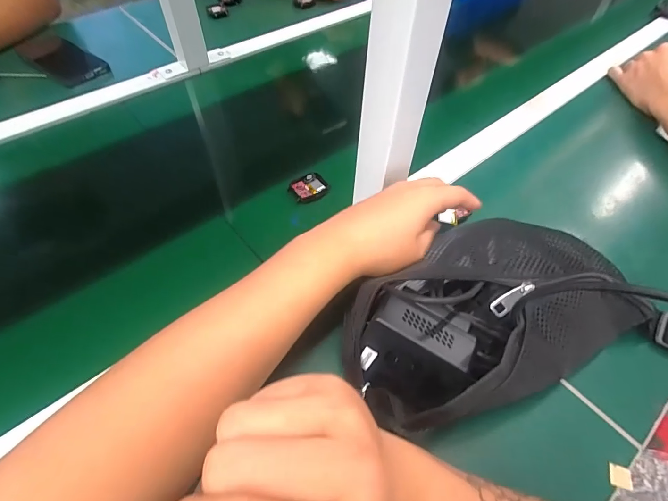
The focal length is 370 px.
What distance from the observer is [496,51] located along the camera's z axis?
1.875 meters

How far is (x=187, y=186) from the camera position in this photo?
128.3 centimetres

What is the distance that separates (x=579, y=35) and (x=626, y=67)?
1.432 metres

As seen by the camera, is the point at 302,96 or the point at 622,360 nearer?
the point at 622,360

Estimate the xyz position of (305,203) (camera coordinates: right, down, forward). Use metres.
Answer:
(-0.035, -0.057, 0.450)

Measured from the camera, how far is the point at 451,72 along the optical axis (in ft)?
6.489

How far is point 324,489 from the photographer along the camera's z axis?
4.91 inches

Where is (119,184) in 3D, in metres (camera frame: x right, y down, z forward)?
(-0.609, -0.186, 1.044)

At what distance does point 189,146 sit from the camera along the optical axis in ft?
4.139

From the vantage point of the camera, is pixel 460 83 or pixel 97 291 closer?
pixel 97 291

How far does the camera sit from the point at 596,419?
31.3 cm

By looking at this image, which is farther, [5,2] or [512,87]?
[512,87]

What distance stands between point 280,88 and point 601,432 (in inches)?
45.03

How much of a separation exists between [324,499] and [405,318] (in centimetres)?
16.1

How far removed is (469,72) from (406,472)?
218.4cm

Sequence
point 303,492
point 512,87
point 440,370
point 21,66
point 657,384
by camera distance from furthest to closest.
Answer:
1. point 512,87
2. point 21,66
3. point 657,384
4. point 440,370
5. point 303,492

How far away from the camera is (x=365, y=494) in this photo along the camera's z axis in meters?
0.126

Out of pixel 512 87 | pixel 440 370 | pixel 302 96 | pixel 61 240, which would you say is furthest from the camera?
pixel 512 87

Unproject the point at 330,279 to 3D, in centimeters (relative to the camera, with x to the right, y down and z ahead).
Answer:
(-0.2, 2.1, 26.0)

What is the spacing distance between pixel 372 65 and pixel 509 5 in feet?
6.252

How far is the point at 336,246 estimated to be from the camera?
0.261 metres

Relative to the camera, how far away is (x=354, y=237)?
10.67 inches

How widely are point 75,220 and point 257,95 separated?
61.3cm
